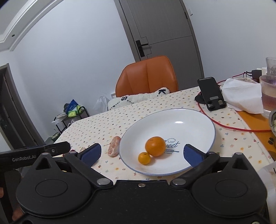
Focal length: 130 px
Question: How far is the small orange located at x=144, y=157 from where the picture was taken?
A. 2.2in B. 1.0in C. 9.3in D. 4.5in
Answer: C. 9.3in

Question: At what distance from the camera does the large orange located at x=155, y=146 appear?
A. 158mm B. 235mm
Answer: B. 235mm

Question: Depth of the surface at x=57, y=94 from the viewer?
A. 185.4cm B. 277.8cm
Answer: A. 185.4cm

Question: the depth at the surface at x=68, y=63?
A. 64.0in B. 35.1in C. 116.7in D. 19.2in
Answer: A. 64.0in

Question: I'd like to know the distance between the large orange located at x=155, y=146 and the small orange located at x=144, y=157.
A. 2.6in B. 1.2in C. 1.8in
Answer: B. 1.2in

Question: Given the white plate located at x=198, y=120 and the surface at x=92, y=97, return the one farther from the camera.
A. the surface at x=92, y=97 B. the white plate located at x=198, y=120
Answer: A. the surface at x=92, y=97

